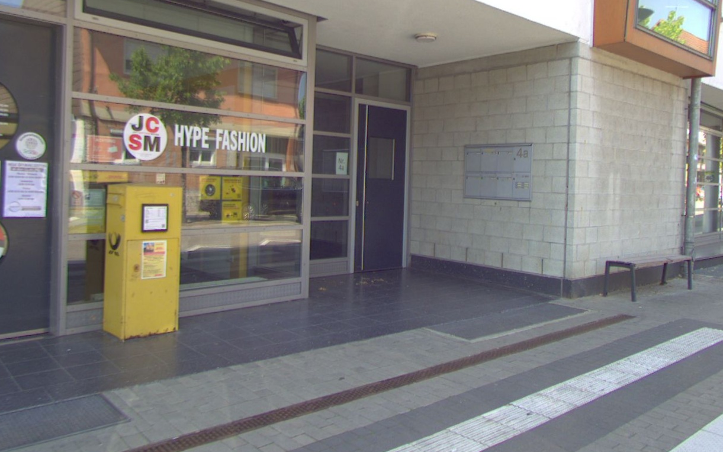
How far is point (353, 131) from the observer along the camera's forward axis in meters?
8.23

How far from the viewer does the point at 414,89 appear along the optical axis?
8966 millimetres

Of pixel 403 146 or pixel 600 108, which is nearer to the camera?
pixel 600 108

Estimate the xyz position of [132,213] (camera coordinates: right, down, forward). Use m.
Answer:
(-1.84, -0.10, 4.72)

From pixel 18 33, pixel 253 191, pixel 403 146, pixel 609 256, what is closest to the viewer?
pixel 18 33

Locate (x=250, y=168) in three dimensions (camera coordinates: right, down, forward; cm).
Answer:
(-113, -57, 596)

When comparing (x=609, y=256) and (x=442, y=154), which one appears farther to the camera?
(x=442, y=154)

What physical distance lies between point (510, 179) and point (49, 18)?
5.58m

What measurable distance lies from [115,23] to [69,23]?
37 centimetres

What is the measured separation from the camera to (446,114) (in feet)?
28.0

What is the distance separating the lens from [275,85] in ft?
23.3

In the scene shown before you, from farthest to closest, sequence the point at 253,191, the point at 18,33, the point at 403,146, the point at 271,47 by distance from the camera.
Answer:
the point at 403,146
the point at 253,191
the point at 271,47
the point at 18,33

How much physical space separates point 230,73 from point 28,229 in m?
3.28

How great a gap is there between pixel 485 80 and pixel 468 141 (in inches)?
33.1

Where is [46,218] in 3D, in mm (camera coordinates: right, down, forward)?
(-2563, -62, 4756)

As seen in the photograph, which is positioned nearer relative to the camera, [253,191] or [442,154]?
[253,191]

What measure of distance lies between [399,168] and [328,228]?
2176mm

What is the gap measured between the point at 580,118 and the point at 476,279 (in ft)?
8.08

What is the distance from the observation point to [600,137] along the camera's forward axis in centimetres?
736

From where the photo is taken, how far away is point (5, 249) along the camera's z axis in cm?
455

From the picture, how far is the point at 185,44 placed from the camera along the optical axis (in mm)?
5305

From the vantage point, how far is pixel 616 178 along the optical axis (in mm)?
7709

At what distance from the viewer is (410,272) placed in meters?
8.81
